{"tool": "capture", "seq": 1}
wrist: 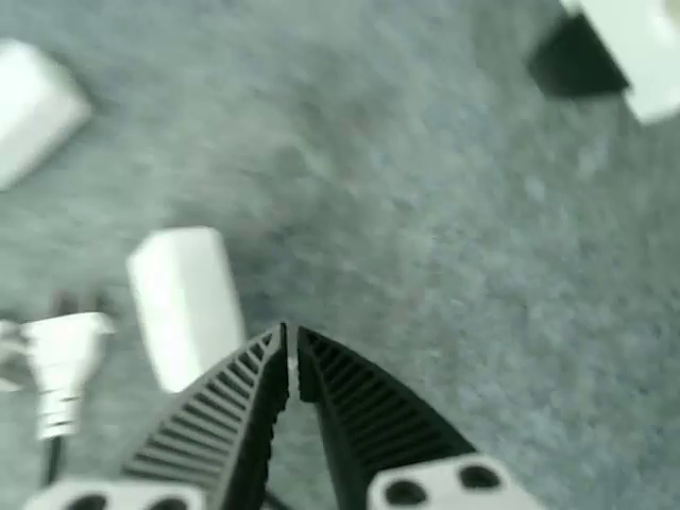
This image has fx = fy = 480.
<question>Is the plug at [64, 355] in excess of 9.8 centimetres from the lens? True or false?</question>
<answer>True.</answer>
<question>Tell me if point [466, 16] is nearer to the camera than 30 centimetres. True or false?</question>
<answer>True.</answer>
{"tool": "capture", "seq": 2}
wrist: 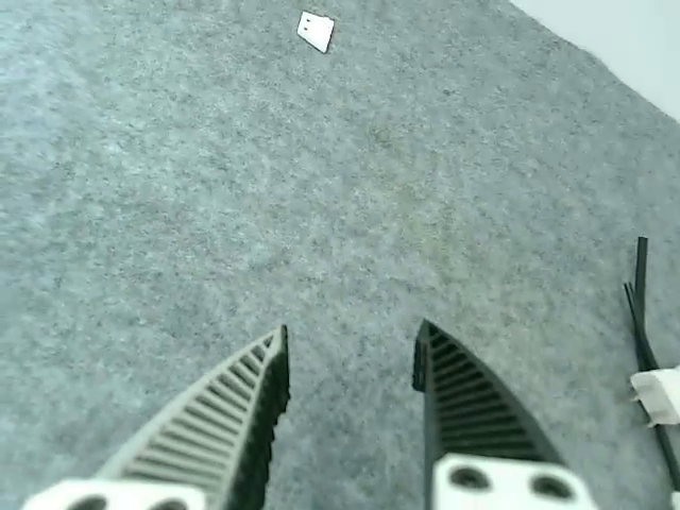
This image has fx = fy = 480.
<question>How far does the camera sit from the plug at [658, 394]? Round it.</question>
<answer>Around 22 centimetres.</answer>
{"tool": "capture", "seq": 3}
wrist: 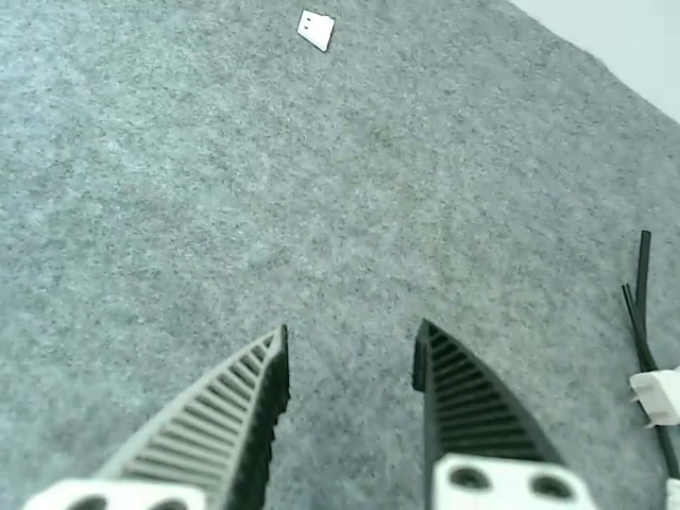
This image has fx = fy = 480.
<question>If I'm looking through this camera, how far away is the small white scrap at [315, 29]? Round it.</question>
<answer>Around 29 centimetres.</answer>
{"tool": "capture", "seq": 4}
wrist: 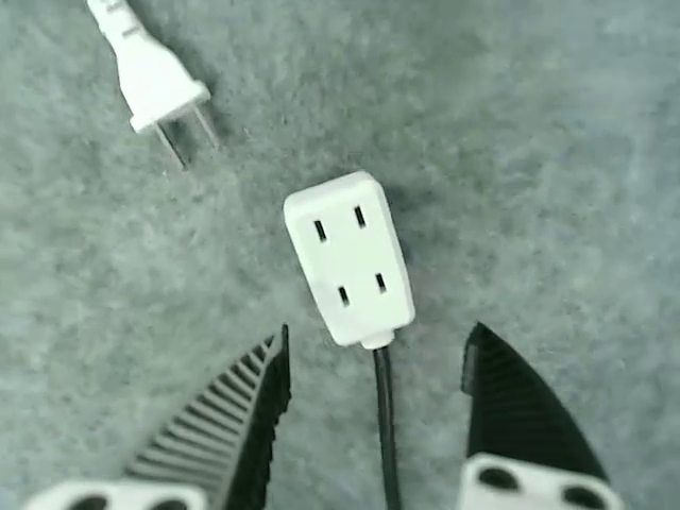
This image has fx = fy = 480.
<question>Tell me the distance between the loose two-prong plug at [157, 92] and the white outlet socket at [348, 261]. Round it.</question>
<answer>Around 7 centimetres.</answer>
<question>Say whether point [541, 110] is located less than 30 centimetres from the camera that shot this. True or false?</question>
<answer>True.</answer>
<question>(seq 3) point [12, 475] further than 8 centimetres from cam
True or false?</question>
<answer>True.</answer>
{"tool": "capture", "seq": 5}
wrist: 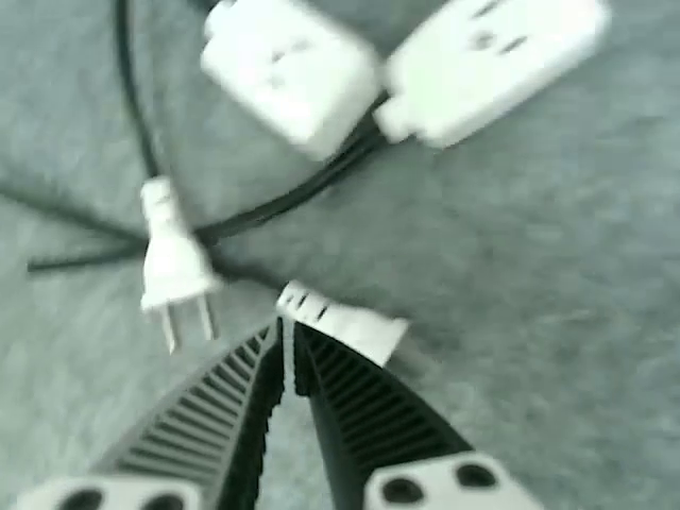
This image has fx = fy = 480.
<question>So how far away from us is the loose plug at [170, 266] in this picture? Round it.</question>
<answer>Around 15 centimetres.</answer>
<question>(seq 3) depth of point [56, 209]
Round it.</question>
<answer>Around 20 centimetres.</answer>
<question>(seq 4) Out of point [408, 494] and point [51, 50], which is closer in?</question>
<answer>Point [51, 50].</answer>
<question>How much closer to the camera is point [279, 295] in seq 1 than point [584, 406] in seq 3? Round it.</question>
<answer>5 centimetres.</answer>
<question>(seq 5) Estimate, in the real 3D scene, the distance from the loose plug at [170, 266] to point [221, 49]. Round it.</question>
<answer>Around 7 centimetres.</answer>
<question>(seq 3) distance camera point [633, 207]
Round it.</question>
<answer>Around 29 centimetres.</answer>
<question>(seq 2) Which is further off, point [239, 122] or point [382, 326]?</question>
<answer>Point [239, 122].</answer>
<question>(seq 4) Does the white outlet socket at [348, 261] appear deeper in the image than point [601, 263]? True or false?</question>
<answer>False.</answer>
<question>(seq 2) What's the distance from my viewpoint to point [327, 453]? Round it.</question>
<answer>Around 19 centimetres.</answer>
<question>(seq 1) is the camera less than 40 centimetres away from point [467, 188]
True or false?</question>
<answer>True.</answer>
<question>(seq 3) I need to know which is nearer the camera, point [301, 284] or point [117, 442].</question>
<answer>Point [117, 442].</answer>
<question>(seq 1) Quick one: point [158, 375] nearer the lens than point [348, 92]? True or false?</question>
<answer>True.</answer>
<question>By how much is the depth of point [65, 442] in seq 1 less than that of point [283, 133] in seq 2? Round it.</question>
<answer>9 centimetres.</answer>
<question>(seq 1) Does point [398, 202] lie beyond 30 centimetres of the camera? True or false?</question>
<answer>False.</answer>
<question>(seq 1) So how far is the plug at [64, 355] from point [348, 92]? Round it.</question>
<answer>Around 15 centimetres.</answer>
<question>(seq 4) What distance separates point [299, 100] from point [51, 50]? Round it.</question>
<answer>Around 8 centimetres.</answer>
